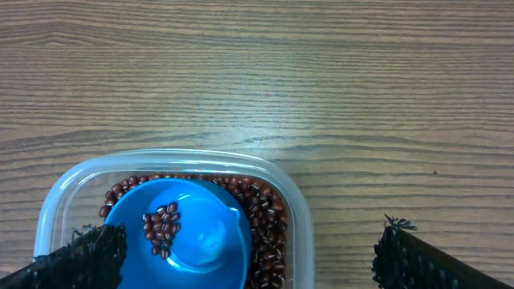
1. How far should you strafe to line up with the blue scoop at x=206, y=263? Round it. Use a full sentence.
The left/right gap between the gripper fingers and the blue scoop at x=206, y=263 measures 3 cm left.
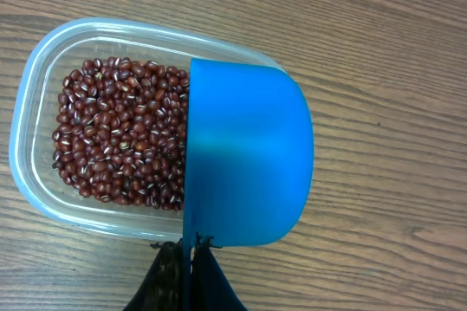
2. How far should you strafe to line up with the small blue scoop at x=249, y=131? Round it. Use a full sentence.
The left/right gap between the gripper fingers and the small blue scoop at x=249, y=131 measures 2 cm right.
